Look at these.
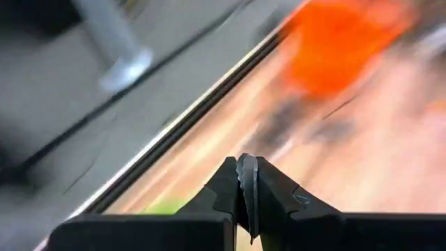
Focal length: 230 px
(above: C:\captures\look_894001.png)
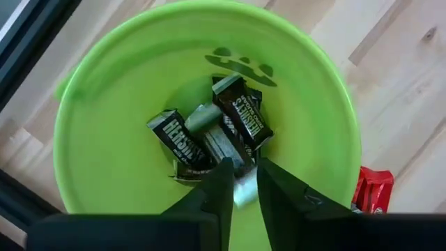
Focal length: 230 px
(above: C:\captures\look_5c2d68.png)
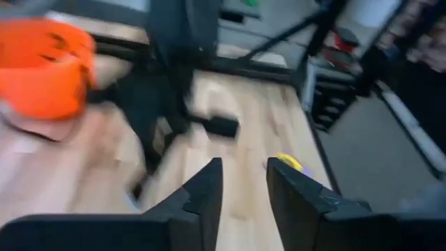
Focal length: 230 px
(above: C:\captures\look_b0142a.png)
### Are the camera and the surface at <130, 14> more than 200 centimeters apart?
yep

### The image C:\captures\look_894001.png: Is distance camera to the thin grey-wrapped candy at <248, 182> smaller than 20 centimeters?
yep

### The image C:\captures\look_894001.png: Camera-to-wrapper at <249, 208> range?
8.8 centimeters

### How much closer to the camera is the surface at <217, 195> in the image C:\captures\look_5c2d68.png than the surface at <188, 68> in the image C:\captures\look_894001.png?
171.5 centimeters

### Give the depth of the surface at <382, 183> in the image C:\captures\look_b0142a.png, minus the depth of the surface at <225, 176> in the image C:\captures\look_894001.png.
161.0 centimeters

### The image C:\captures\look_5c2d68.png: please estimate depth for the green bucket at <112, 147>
14.4 centimeters

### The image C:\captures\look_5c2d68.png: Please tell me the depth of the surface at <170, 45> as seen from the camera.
13.2 centimeters

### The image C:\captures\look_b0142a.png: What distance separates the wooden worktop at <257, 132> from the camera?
55.2 centimeters

